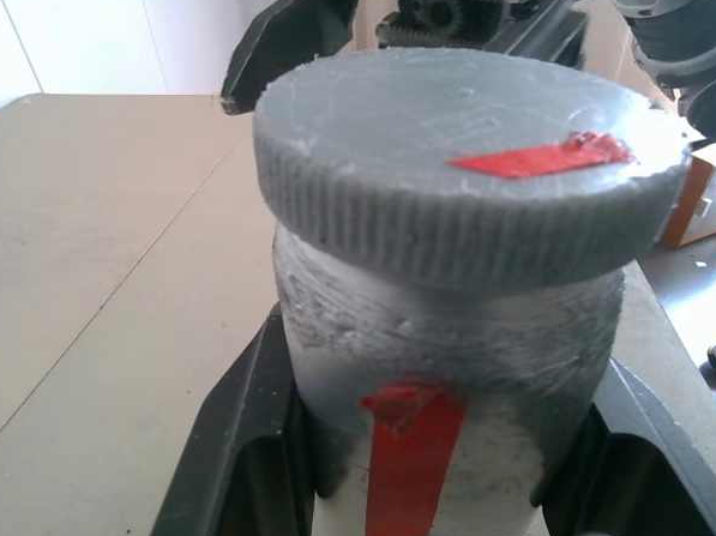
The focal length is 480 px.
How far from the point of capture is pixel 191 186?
0.452 metres

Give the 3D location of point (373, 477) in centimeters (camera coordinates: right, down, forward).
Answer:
(0.2, 2.7, 6.1)

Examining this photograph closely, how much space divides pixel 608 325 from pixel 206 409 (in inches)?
2.08

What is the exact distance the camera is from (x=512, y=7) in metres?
0.127

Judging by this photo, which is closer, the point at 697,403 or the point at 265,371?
the point at 265,371

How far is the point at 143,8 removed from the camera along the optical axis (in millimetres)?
922

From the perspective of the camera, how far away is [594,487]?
6.3 centimetres

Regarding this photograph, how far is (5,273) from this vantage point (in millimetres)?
356

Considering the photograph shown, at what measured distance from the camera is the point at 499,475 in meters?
0.061

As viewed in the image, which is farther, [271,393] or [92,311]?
[92,311]

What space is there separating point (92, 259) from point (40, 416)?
14.5cm

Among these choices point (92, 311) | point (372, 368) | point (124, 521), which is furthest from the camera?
point (92, 311)

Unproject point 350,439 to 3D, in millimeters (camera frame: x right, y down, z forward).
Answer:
(-1, 22, 60)

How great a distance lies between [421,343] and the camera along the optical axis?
0.174 ft

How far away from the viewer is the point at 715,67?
0.248 metres

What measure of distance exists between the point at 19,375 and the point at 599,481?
0.318 meters

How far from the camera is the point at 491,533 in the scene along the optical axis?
69 mm

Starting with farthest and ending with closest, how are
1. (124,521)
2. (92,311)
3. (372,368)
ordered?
(92,311)
(124,521)
(372,368)

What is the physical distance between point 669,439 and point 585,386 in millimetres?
14

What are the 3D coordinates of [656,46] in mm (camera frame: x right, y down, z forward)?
(161, -120, 251)

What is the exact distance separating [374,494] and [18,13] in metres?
0.918

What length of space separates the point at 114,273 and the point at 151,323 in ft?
0.230

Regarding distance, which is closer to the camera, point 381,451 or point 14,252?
point 381,451
